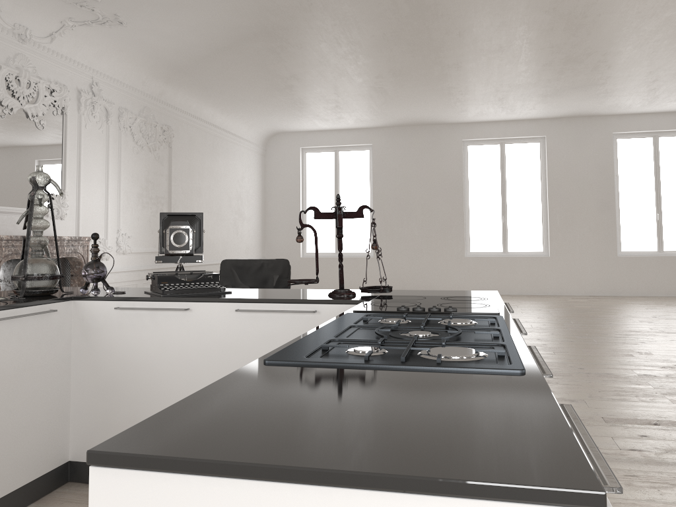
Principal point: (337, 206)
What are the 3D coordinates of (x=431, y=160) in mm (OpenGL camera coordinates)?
(2119, 1045, -13236)

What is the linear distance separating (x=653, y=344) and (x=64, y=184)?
23.1 ft

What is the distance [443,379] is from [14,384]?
2.17 m

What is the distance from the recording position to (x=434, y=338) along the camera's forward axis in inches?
58.1

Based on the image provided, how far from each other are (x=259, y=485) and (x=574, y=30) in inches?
309

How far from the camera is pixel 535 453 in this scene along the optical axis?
672mm

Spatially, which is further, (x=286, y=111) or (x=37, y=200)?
(x=286, y=111)

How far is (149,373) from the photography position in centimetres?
274

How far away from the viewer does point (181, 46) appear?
7.90 meters

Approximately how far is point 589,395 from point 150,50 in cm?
681

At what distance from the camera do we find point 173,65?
8705mm

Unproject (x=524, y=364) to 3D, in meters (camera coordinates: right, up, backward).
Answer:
(0.37, -0.32, -1.17)

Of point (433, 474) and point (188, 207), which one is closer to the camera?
point (433, 474)

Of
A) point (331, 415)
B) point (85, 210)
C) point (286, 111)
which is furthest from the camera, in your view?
point (286, 111)

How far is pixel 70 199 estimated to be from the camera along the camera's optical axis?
725cm

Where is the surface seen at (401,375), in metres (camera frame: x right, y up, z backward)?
(0.12, -0.31, -1.08)

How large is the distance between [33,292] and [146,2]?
4.56m

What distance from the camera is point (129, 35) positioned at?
7.48 metres

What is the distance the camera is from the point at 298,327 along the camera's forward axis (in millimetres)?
2590

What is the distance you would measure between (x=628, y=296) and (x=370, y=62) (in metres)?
7.67

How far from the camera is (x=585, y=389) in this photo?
14.7 feet

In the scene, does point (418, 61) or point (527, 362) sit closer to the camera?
point (527, 362)

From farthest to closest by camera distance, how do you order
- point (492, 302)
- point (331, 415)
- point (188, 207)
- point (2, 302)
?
point (188, 207), point (2, 302), point (492, 302), point (331, 415)
